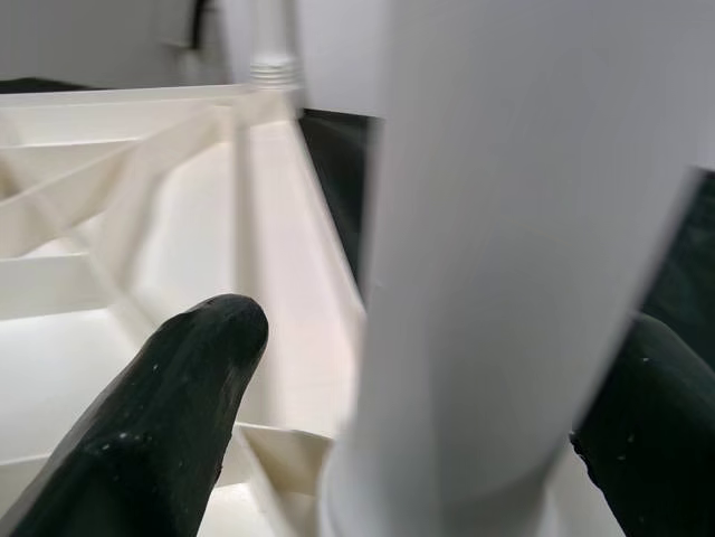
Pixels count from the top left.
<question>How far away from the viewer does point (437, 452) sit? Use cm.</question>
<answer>6.7</answer>
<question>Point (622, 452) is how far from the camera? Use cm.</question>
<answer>6.5</answer>
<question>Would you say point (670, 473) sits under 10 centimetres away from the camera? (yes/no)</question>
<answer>yes</answer>
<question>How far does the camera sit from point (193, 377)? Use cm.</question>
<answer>6.6</answer>
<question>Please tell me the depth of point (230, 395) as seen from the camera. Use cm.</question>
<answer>7.7</answer>
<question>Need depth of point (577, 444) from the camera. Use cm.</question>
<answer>7.0</answer>
